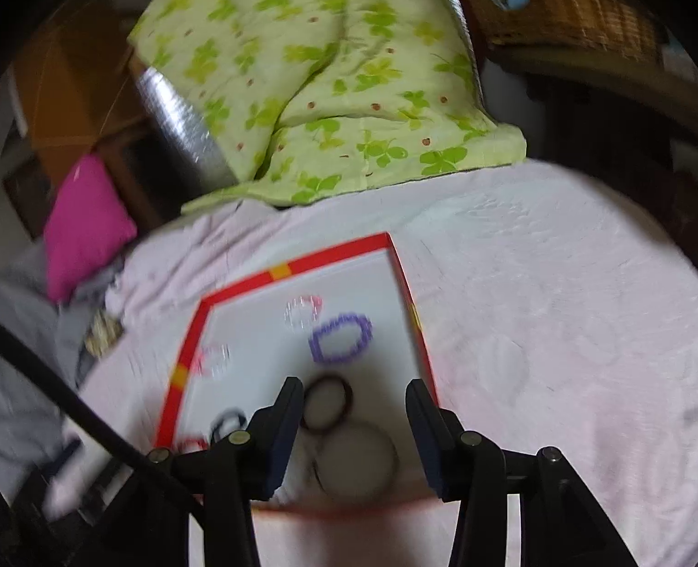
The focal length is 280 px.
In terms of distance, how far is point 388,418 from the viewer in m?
0.19

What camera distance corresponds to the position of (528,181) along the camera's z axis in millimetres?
382

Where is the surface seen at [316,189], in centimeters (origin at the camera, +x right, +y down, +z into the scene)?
(-6.6, -19.4, 55.6)

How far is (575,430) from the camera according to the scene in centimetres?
13.2

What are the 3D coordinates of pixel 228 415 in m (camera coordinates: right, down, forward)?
(-0.117, 0.124, 0.231)

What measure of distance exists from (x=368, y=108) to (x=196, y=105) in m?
0.51

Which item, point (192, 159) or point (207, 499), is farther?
point (192, 159)

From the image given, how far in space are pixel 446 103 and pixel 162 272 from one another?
2.397ft

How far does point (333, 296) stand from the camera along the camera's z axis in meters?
0.30

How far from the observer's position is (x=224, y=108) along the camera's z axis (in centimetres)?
62.9

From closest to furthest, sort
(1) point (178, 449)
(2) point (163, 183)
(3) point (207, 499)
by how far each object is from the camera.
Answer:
1. (3) point (207, 499)
2. (1) point (178, 449)
3. (2) point (163, 183)

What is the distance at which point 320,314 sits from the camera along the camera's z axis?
28.7cm

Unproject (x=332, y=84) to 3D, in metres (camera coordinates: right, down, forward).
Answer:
(-0.044, -0.510, 0.588)

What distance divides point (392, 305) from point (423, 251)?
0.09 m

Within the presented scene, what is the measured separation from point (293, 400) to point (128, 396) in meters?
0.41

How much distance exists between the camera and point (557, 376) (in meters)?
0.17

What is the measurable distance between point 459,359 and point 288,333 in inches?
6.63

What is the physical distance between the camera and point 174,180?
83.8 centimetres

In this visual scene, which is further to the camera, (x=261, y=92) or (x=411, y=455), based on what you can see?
(x=261, y=92)

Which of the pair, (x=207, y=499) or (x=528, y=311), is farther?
(x=528, y=311)

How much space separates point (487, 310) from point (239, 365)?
253 mm

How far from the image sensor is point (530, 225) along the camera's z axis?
0.987 feet

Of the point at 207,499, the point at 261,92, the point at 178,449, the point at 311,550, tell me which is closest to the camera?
the point at 207,499
